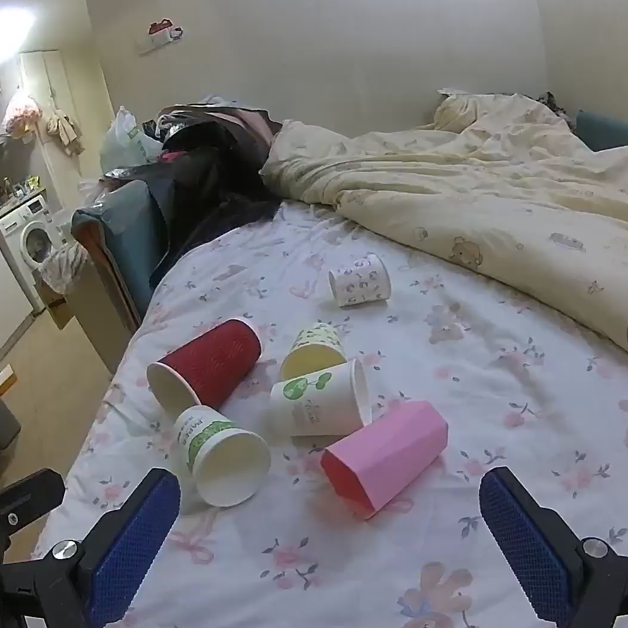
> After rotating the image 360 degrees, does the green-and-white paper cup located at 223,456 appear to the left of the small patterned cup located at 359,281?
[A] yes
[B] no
[A]
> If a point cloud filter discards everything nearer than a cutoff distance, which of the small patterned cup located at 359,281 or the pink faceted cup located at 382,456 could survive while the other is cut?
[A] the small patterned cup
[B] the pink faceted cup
[A]
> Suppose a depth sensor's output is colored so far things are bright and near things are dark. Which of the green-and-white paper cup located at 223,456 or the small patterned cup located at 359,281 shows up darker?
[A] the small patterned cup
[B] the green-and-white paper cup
[B]
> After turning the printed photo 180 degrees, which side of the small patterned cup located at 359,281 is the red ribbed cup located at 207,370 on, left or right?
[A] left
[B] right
[B]
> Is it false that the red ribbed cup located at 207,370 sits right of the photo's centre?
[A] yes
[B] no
[A]
